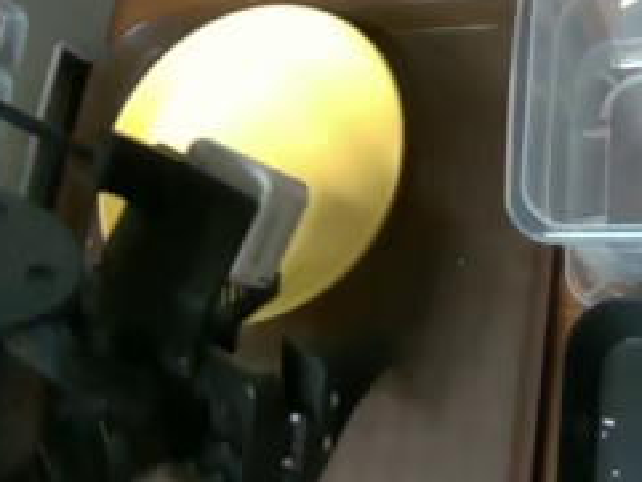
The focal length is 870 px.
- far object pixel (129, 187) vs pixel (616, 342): pixel (616, 342)
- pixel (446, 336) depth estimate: 422 mm
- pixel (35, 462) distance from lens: 279 mm
